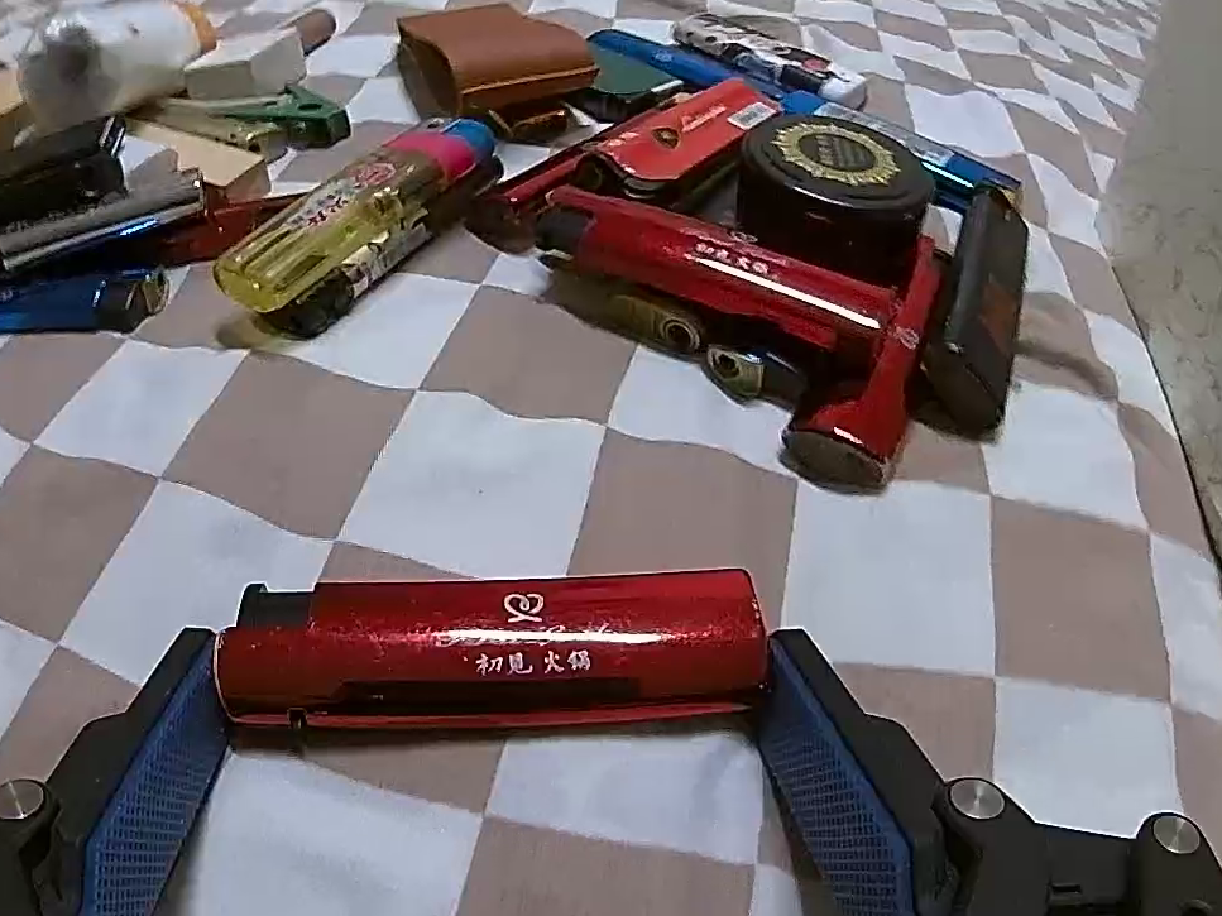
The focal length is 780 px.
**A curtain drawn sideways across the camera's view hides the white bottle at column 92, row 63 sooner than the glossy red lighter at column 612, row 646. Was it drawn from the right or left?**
left

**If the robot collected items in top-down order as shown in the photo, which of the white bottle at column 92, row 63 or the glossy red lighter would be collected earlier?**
the white bottle

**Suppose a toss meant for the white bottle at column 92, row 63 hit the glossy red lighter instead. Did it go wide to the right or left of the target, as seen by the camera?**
right

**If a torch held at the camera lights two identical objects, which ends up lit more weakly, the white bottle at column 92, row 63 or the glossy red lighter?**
the white bottle

